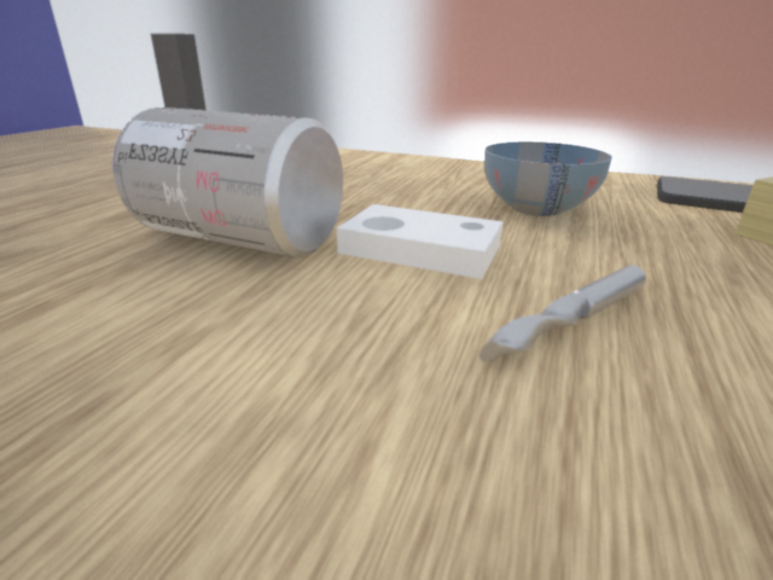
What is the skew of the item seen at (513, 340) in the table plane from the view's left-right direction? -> 38°
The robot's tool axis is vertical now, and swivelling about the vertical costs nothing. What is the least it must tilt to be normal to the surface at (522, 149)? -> 86°
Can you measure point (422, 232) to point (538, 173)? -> 98 millimeters
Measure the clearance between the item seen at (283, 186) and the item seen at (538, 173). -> 109 millimeters
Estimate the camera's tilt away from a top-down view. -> 63°
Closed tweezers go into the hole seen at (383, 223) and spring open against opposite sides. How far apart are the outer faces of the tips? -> 25 millimeters
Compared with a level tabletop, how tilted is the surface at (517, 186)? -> 69°
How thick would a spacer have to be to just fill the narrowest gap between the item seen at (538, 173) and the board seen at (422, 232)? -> 48 millimeters
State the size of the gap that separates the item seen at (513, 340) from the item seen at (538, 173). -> 88 millimeters
